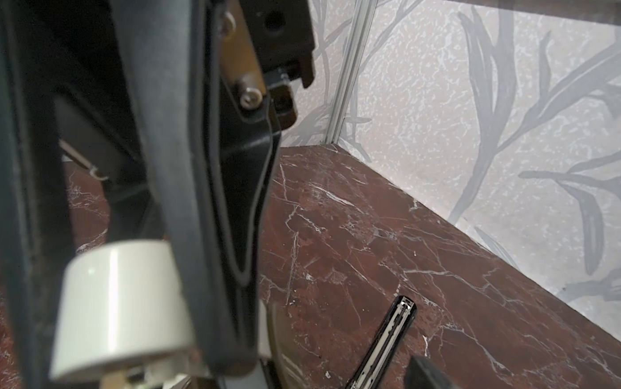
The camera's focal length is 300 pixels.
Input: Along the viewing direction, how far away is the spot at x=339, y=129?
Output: I'd say 0.885 m.
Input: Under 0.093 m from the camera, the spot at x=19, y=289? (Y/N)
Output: Y.
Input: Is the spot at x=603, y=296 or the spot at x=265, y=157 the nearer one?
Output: the spot at x=265, y=157
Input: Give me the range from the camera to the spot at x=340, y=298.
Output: 0.389 m.
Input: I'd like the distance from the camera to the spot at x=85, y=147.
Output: It's 0.076 m away.
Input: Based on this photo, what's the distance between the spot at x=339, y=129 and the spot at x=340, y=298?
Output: It comes to 0.581 m.
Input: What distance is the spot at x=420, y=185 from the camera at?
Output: Looks like 0.716 m.
